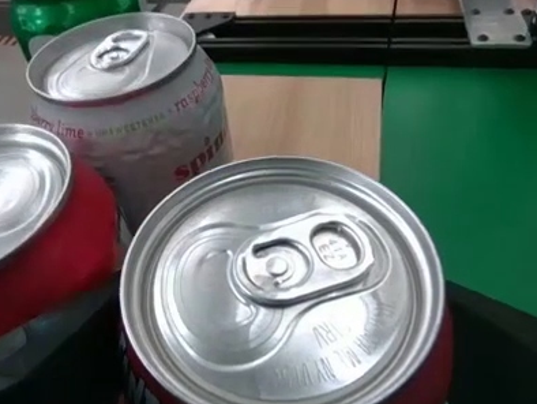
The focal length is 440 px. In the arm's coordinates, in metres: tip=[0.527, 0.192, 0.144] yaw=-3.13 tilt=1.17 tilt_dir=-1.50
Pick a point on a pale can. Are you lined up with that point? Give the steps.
Pale can: at (131, 107)
Where the gripper would land if lowered straight down: (277, 289)
Offset right in the image ≈ -0.035 m
Offset up in the image ≈ 0.043 m
Image right, in the arm's axes = (cos(yaw), sin(yaw)) = (cos(-3.13), sin(-3.13)) = (-1.000, -0.012)
Image up, in the arm's axes = (-sin(yaw), cos(yaw)) = (0.012, -1.000)
Move = offset right × image right + offset up × image up = -0.035 × (-1.000, -0.012) + 0.043 × (0.012, -1.000) = (0.036, -0.043) m
New position = tip + move = (0.527, 0.192) + (0.036, -0.043) = (0.563, 0.149) m
Length of the move = √(0.036² + (-0.043)²) = 0.056 m
Lined up (within 0.02 m)? 0.056 ≥ 0.02, so no
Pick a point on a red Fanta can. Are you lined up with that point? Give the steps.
Red Fanta can: at (282, 325)
Where the gripper would land if lowered straight down: (277, 289)
Offset right in the image ≈ 0.001 m
Offset up in the image ≈ -0.029 m
Image right, in the arm's axes = (cos(yaw), sin(yaw)) = (cos(-3.13), sin(-3.13)) = (-1.000, -0.012)
Image up, in the arm's axes = (-sin(yaw), cos(yaw)) = (0.012, -1.000)
Move = offset right × image right + offset up × image up = 0.001 × (-1.000, -0.012) + (-0.029) × (0.012, -1.000) = (-0.001, 0.029) m
New position = tip + move = (0.527, 0.192) + (-0.001, 0.029) = (0.526, 0.221) m
Length of the move = √((-0.001)² + 0.029²) = 0.029 m
Lined up (within 0.02 m)? 0.029 ≥ 0.02, so no
